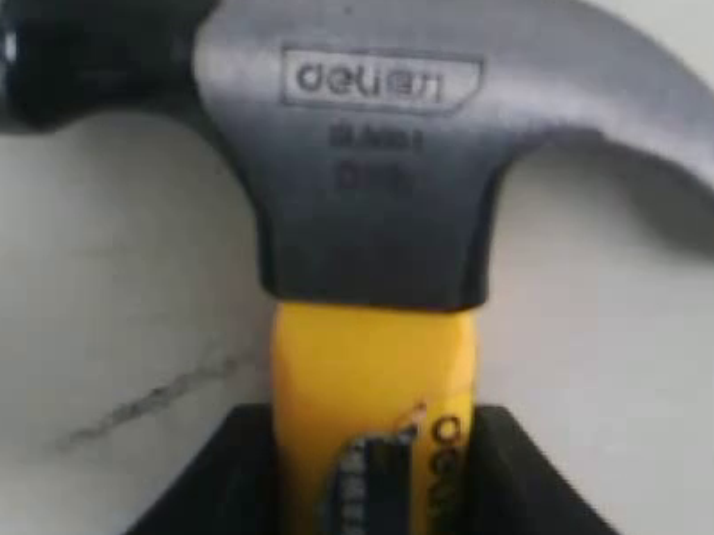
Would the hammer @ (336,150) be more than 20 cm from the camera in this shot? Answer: No
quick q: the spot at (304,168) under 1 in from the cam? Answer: No
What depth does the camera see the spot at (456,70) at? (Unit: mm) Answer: ~80 mm
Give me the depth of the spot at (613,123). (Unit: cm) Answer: ~8.4 cm
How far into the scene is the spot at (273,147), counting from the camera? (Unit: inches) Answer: ~3.2 in
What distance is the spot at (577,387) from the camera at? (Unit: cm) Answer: ~12.3 cm
